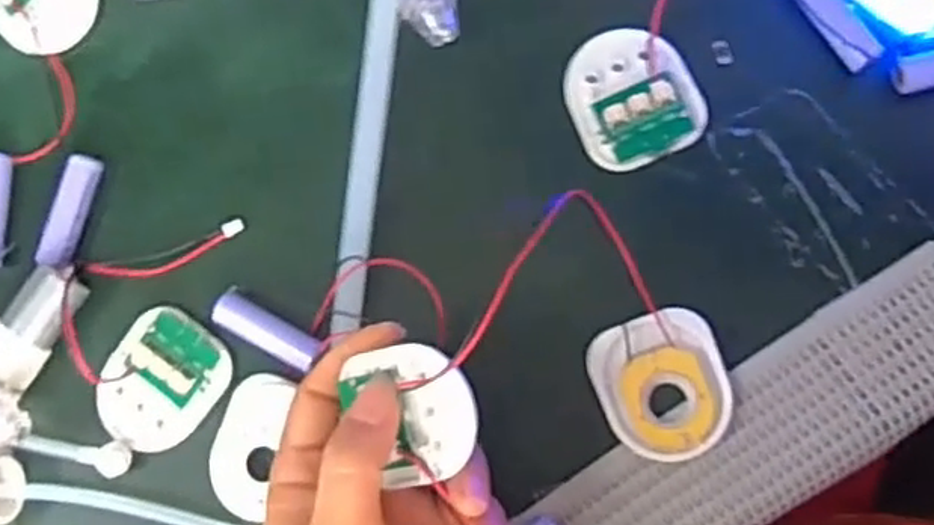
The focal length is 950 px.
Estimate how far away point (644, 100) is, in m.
0.395
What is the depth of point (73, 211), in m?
0.419
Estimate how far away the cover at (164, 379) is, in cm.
40.9
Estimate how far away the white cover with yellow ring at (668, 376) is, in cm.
37.9
